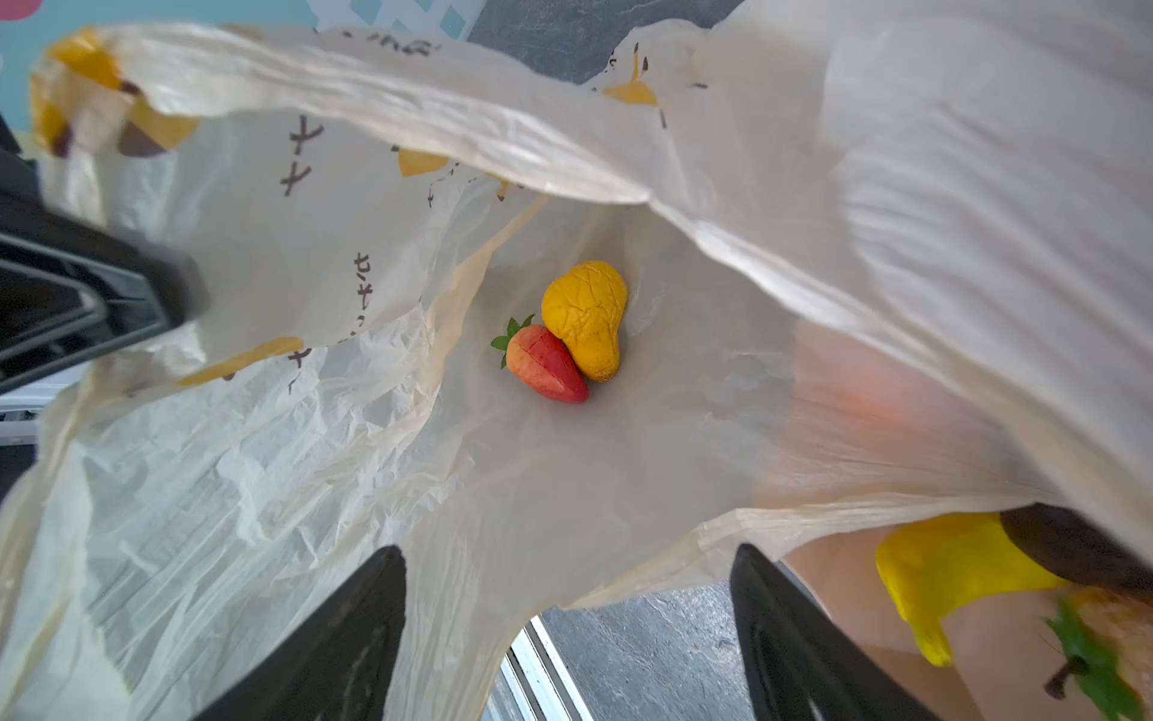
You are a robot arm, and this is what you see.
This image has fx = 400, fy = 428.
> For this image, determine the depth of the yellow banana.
roughly 16.5 cm
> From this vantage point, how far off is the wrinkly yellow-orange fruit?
roughly 29.3 cm
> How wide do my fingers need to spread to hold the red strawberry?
roughly 4.0 cm
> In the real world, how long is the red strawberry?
roughly 7.4 cm
